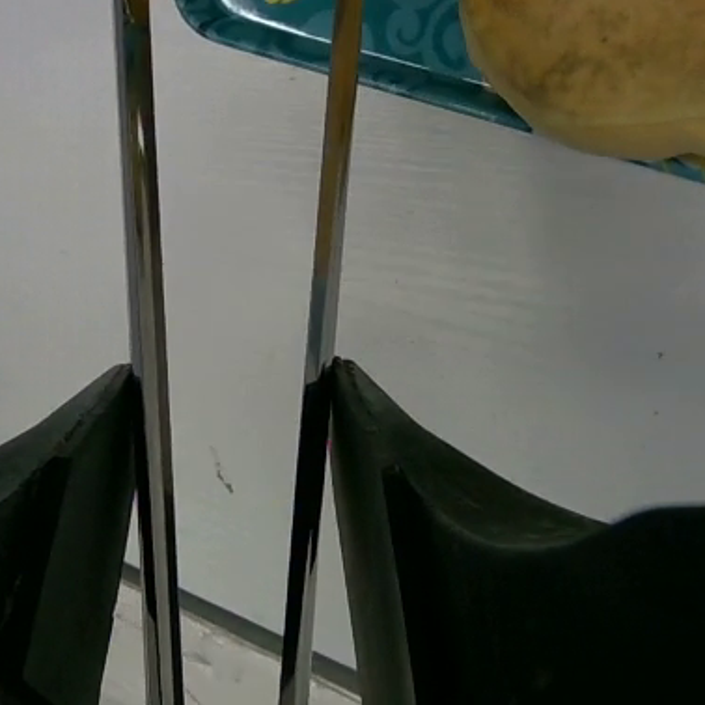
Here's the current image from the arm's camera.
Estimate how much forward motion is left before the fingertips come level with the bagel near (694,38). Roughly is fine.
6 cm
Does aligning the hand with the bagel near (694,38) involve moving right? Reply YES or NO.
YES
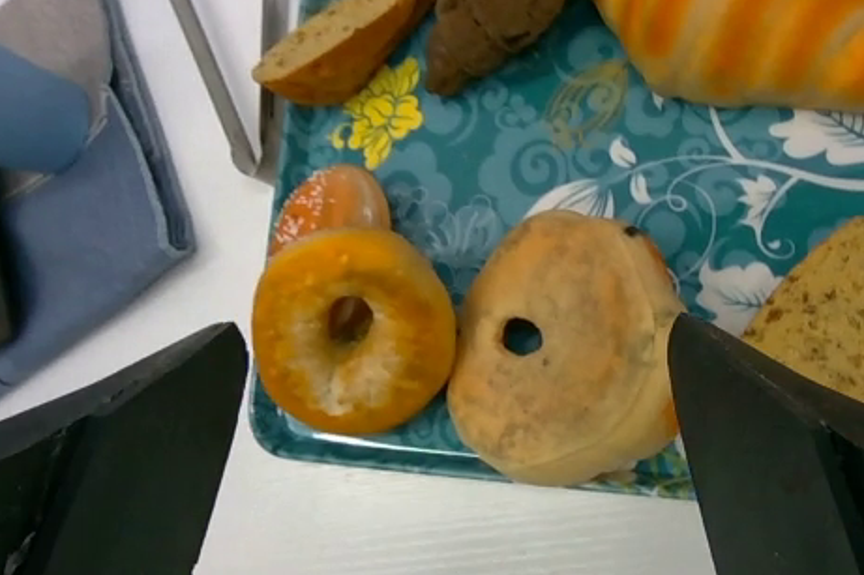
Estimate how much forward motion is left before the fingertips come level with the teal plate near (737,190). Roughly is fine.
14 cm
Does aligning the hand with the bagel near (576,407) involve moving right? Reply YES or NO.
YES
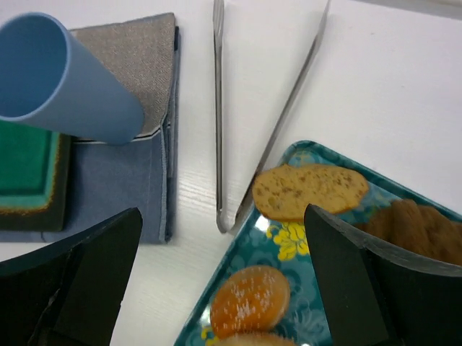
Estimate how much forward motion is left before the fingertips come level with the teal plate near (267,241). Roughly is fine.
5 cm
Does aligning the hand with the orange bagel near (250,303) involve moving right? Reply YES or NO.
YES
